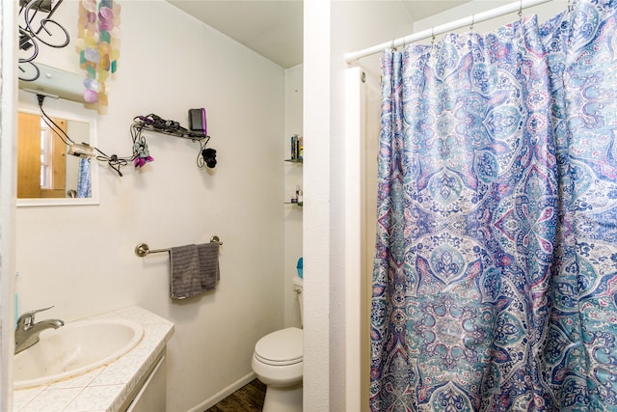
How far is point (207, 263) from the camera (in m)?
1.74
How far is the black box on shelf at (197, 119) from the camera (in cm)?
168.3
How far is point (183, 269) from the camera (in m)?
1.62
